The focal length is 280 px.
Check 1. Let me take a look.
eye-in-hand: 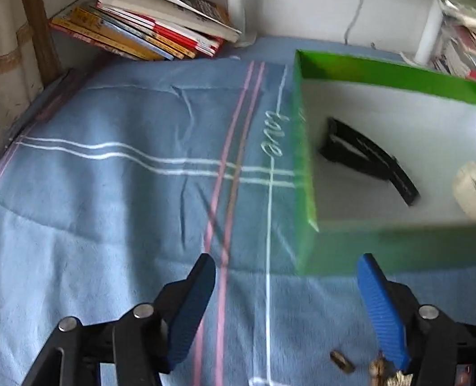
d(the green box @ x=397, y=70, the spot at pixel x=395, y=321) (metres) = 0.269
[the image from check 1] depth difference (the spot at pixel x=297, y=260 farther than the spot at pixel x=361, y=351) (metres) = 0.043
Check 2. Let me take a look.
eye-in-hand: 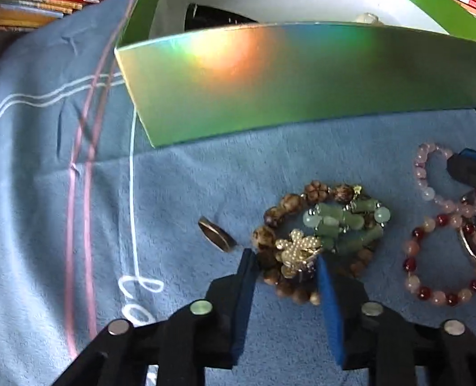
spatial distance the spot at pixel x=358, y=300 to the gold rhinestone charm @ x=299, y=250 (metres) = 0.043
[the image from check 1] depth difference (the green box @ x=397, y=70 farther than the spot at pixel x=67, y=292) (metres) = 0.053
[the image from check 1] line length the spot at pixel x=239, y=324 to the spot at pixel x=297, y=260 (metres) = 0.061
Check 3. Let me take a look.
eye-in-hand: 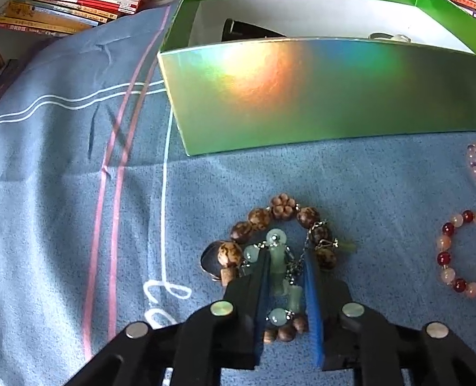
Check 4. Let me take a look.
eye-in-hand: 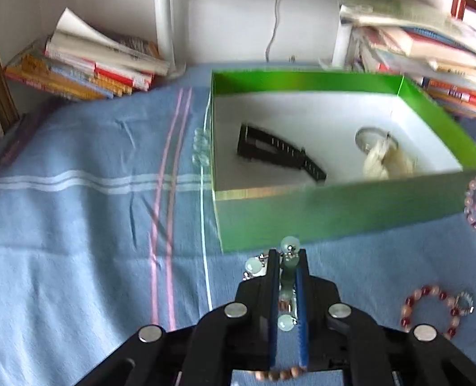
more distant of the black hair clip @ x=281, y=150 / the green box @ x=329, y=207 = black hair clip
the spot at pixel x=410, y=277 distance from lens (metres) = 0.198
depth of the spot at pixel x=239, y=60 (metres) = 0.550
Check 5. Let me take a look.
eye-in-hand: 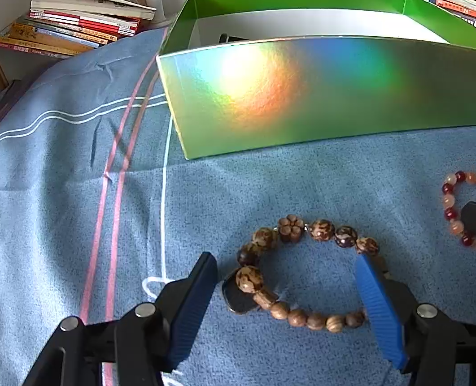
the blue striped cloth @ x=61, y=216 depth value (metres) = 0.161
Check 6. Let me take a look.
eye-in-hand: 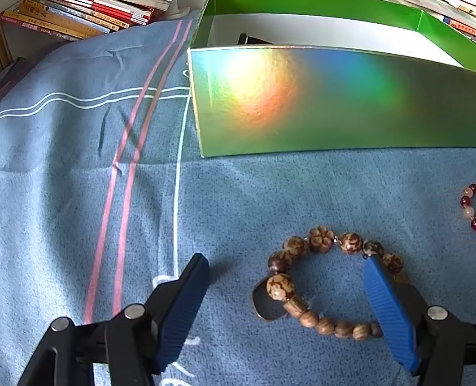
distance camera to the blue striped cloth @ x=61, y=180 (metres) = 0.167
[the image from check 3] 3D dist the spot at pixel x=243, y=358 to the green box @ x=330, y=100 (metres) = 0.129
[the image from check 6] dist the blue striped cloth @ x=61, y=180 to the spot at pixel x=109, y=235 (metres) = 0.068
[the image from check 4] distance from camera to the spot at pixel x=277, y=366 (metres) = 0.163
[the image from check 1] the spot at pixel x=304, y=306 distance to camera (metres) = 0.171
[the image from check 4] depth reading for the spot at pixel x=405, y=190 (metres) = 0.189
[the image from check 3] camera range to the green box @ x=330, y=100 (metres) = 0.137
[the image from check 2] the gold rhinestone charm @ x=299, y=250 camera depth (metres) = 0.119
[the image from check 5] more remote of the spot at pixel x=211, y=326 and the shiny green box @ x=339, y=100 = shiny green box @ x=339, y=100
